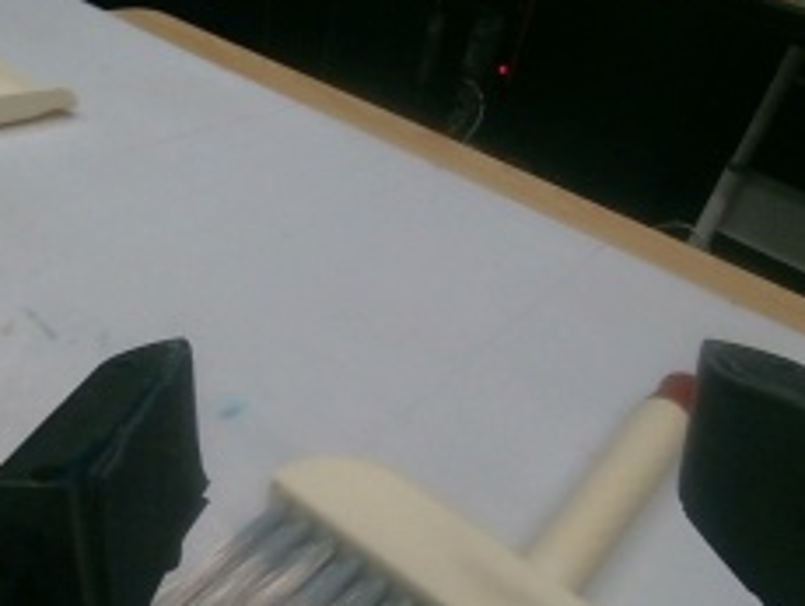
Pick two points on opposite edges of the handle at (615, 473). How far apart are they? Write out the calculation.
Physical size: about 2.4 cm
Endpoints: (597, 459), (649, 499)
Size in pixels = sqrt((649 - 597)^2 + (499 - 459)^2) = 66 px
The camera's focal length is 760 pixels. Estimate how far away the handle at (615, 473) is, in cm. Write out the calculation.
Depth = focal length * physical size / size in pixels = 760 * 2.4 / 66 = 27.6 cm
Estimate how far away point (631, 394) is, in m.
0.340
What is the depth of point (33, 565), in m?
0.070
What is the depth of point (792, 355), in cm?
39.6
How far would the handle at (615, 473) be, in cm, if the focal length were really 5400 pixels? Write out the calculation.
Depth = focal length * physical size / size in pixels = 5400 * 2.4 / 66 = 196.4 cm
